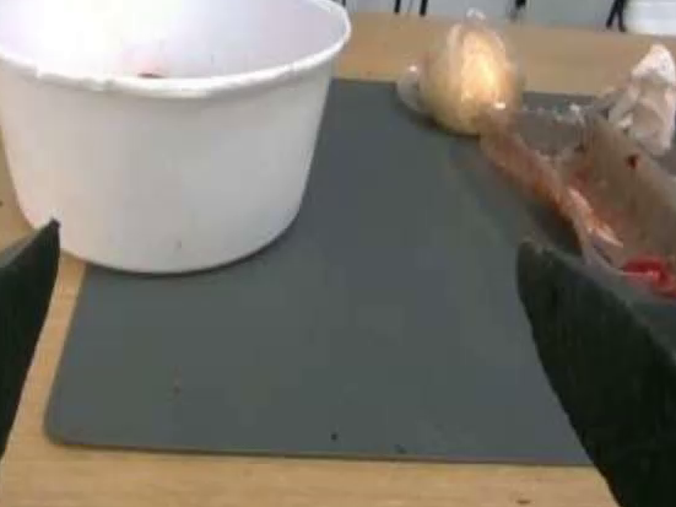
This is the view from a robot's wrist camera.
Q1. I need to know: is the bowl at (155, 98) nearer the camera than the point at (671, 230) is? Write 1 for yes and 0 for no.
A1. 1

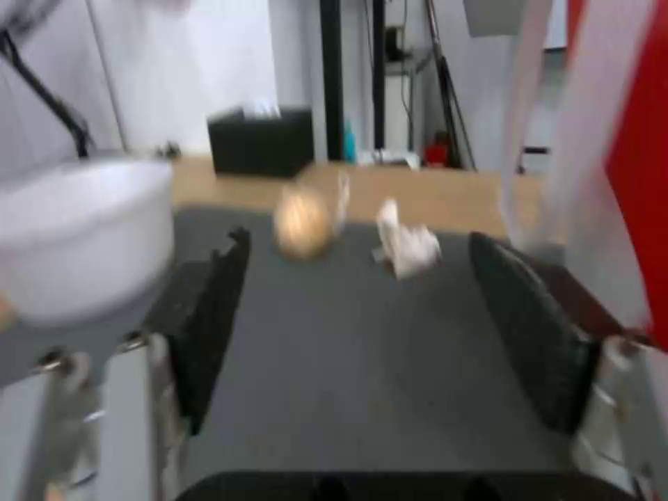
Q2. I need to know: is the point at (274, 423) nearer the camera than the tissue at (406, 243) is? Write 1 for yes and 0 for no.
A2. 1

